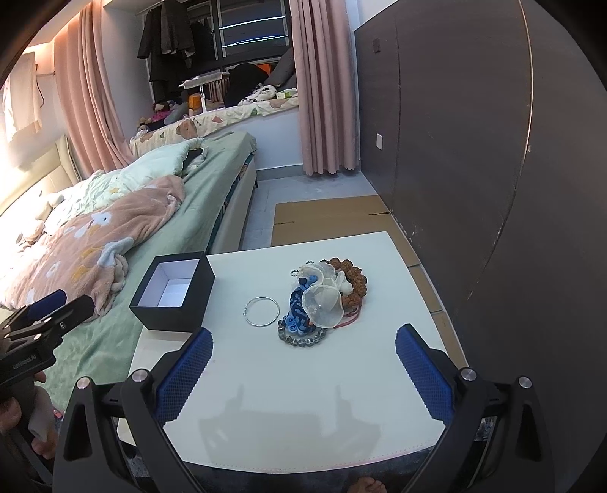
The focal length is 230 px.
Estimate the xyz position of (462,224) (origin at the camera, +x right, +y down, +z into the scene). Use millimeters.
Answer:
(528, -115, 637)

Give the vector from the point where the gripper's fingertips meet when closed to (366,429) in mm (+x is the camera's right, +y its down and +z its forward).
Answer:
(67, 146, 66)

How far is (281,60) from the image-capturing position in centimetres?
147.9

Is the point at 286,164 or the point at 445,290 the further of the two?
the point at 286,164

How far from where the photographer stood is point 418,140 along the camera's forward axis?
810 millimetres

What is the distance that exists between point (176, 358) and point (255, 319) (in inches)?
9.96

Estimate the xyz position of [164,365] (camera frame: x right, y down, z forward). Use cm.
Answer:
(-5.3, 4.1, 7.2)

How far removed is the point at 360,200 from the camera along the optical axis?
1.455m

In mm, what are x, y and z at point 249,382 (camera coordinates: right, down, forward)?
(-66, 151, 251)

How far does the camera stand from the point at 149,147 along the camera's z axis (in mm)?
1524

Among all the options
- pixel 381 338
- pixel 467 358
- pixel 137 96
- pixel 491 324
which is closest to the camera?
pixel 381 338

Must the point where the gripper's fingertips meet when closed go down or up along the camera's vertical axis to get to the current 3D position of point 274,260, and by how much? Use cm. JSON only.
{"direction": "up", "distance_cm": 3.4}

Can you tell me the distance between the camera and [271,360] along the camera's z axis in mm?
274

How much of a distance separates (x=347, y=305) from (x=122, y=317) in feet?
1.336

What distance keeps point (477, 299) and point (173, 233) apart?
91.4cm

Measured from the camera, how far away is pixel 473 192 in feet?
1.801

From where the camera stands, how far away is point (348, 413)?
0.698ft

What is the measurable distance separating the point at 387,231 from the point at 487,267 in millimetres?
678

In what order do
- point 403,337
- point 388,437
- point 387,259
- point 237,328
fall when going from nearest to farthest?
point 403,337 < point 388,437 < point 237,328 < point 387,259

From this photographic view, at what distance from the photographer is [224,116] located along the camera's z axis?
147.2cm

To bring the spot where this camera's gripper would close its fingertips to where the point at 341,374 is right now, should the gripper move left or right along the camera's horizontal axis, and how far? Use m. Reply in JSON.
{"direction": "right", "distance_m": 0.044}

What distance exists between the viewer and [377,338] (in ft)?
0.913

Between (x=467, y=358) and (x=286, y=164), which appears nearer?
(x=467, y=358)

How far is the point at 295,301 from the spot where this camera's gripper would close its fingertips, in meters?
0.197

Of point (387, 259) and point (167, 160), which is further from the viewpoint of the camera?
point (167, 160)

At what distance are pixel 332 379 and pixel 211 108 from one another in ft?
7.065

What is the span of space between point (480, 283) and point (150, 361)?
0.829 metres
